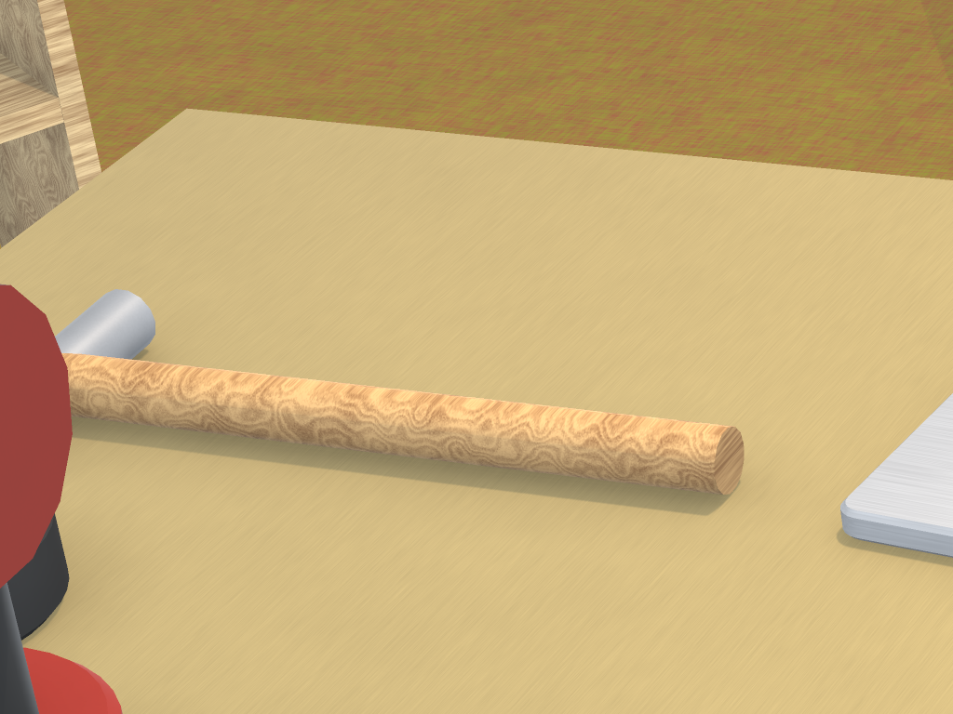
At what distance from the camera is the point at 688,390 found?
1474 mm

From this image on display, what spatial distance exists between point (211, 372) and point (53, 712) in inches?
10.00

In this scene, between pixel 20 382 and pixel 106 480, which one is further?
pixel 106 480

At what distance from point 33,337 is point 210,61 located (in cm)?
282.9

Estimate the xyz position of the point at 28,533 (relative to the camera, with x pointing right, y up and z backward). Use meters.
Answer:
(-0.139, -0.055, -1.210)

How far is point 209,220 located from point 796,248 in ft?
0.885

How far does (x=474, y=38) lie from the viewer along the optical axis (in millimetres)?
3958

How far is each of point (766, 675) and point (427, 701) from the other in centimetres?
11.4

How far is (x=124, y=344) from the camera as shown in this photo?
61.08 inches

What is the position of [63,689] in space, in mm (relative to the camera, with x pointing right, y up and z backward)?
(-136, -109, -1279)

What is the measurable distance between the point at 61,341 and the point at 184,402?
0.073m

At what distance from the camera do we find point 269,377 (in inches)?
58.30

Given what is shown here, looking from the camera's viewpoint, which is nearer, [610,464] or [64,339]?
[610,464]

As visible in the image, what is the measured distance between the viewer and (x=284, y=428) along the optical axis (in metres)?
1.470

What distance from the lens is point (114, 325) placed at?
155.0cm

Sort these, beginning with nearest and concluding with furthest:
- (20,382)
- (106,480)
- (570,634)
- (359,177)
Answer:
1. (20,382)
2. (570,634)
3. (106,480)
4. (359,177)

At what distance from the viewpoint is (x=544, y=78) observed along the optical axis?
3837mm

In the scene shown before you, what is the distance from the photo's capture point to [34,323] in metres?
1.203

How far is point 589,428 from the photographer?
4.620 ft

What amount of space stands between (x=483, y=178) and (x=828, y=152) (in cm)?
193.3

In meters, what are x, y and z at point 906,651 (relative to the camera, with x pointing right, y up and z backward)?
(0.142, -0.097, -1.286)

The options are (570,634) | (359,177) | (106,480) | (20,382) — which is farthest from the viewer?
(359,177)

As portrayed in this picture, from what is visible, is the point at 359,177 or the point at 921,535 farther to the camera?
the point at 359,177
